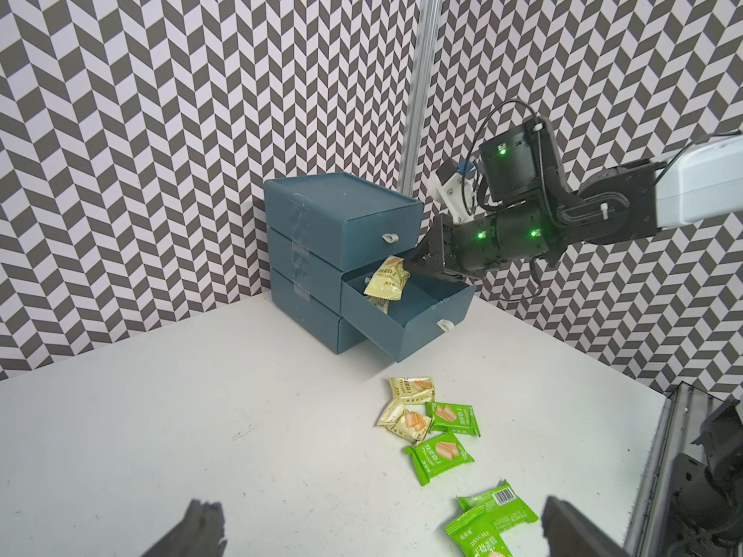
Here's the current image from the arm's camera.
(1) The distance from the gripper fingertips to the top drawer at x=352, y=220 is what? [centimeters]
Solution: 42.3
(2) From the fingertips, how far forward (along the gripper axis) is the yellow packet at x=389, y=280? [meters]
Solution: 0.404
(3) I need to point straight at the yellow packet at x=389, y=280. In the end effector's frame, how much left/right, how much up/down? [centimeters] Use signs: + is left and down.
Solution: (-4.3, 9.5)
